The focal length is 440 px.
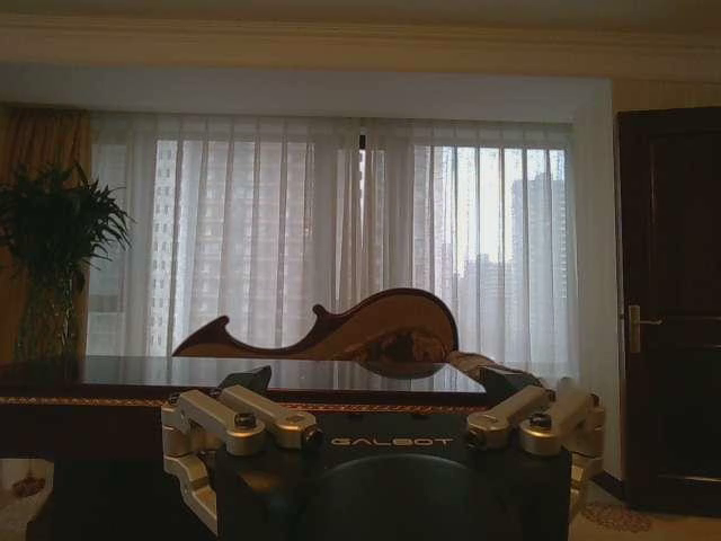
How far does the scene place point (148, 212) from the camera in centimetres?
318.6

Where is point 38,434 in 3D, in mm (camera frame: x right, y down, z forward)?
(-646, 326, 885)

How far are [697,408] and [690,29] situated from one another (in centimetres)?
194.3

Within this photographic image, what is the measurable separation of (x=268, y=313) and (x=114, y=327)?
43.83 inches

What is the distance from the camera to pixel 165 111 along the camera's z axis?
306.0 centimetres

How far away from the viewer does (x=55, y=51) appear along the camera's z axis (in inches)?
95.70

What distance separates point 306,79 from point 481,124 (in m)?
1.449

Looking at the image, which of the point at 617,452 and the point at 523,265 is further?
the point at 523,265

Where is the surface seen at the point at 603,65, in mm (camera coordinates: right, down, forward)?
(1317, -1113, 2333)

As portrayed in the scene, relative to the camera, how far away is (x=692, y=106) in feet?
7.682

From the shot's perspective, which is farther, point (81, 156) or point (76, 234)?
point (81, 156)

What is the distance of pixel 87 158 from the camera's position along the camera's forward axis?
3.089 meters

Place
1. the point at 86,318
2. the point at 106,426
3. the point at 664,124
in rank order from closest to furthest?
the point at 106,426 < the point at 664,124 < the point at 86,318

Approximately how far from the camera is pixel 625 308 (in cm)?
218.3

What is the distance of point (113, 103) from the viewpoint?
2936 mm

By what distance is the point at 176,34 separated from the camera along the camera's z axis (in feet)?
7.940

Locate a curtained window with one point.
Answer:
(339,249)

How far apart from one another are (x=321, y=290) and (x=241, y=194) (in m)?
0.908

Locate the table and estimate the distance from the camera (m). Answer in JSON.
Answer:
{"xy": [136, 378], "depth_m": 0.961}
